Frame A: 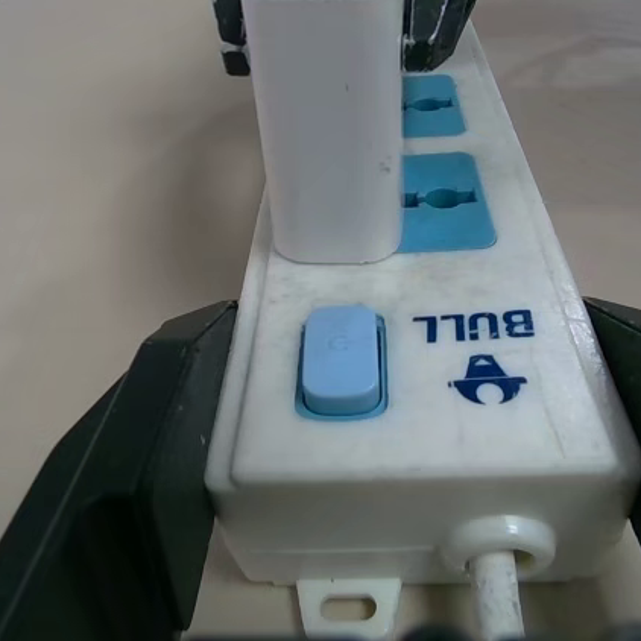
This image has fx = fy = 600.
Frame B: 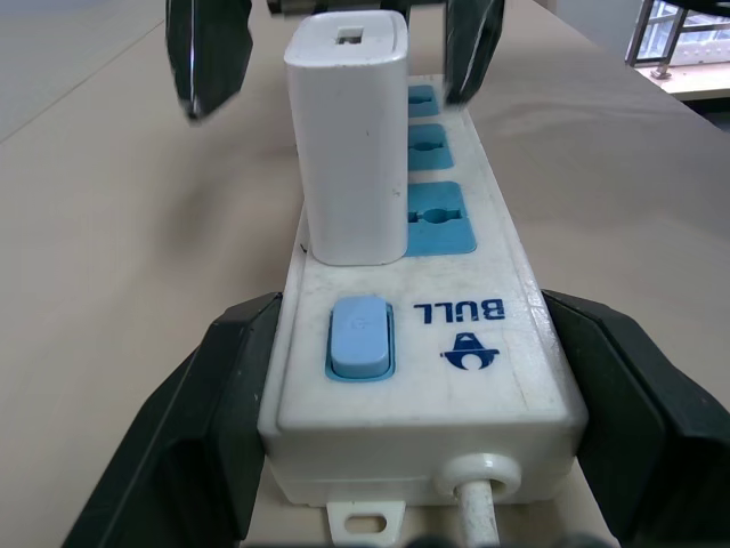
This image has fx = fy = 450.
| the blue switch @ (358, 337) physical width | 0.5 inches |
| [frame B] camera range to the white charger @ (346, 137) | 3.4 inches |
